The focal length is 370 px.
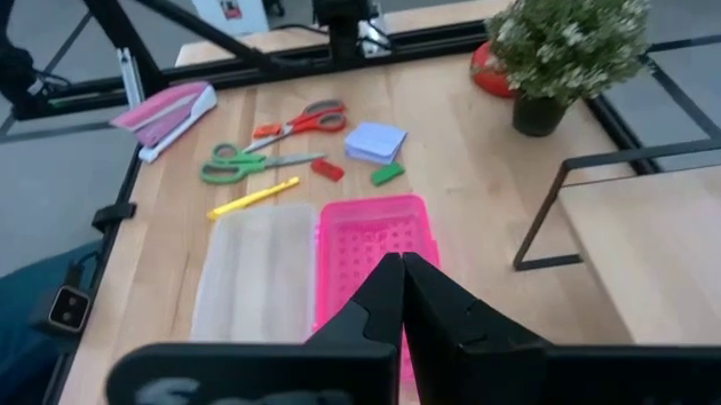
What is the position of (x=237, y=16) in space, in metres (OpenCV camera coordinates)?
(-0.675, -1.021, 2.033)

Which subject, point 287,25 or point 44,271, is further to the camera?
point 287,25

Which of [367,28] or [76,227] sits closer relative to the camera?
[367,28]

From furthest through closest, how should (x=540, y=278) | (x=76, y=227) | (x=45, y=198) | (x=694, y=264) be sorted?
(x=45, y=198)
(x=76, y=227)
(x=540, y=278)
(x=694, y=264)

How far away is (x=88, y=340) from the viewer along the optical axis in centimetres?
43.2

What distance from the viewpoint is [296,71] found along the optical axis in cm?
68.2

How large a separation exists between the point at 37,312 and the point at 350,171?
1.316 ft

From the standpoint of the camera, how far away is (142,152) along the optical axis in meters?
0.597

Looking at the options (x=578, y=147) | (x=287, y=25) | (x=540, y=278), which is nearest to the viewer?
(x=540, y=278)

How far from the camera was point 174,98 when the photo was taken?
1.955 feet

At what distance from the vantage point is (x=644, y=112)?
1.651 m

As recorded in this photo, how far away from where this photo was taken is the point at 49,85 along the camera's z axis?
70.5 cm

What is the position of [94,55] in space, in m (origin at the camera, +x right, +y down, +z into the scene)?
(-1.769, -0.978, 2.461)

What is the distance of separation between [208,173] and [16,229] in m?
1.638

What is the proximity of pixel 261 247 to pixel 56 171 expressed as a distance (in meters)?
1.906

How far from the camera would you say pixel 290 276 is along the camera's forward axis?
17.81 inches

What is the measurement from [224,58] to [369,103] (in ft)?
1.046

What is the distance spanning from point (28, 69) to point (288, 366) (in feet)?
2.915

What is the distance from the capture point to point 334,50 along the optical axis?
2.175 ft

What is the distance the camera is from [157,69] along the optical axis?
0.653 metres

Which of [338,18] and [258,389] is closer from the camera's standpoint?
[258,389]

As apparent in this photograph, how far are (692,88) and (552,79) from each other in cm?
189.9

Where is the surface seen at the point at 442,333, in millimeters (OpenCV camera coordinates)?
(15, 23, 66)
